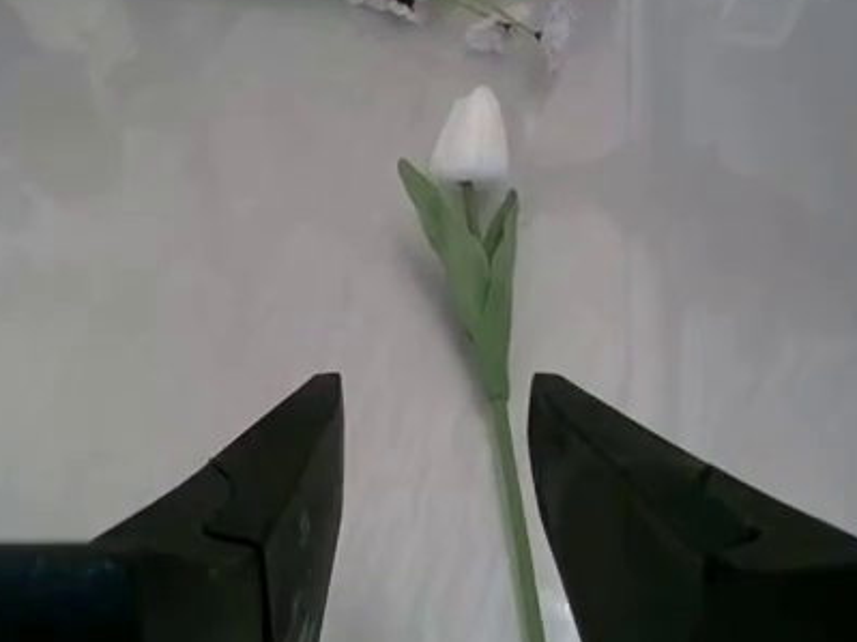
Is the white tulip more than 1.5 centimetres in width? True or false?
True.

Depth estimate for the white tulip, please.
27.8 centimetres.

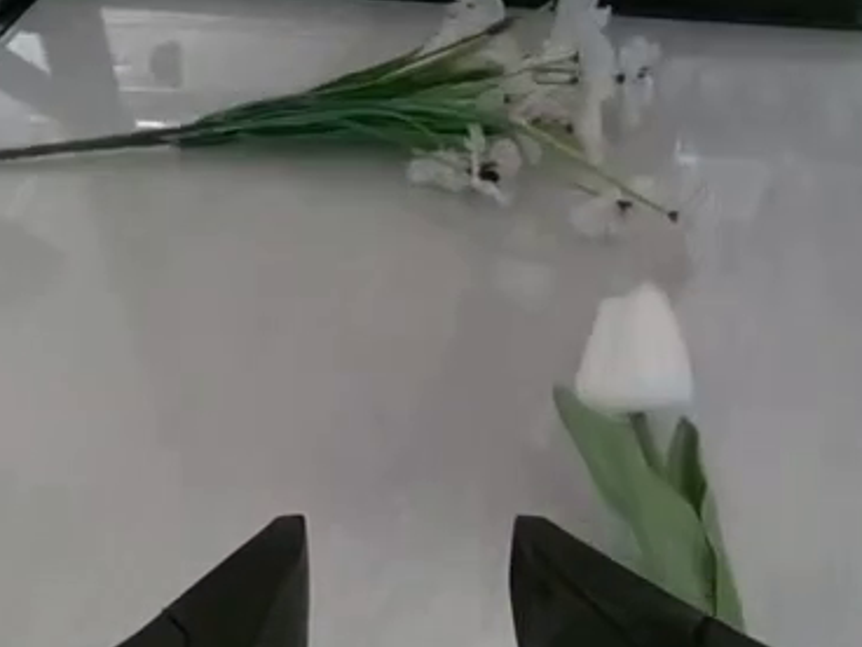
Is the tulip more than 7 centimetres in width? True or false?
False.

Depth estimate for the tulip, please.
22.5 centimetres.

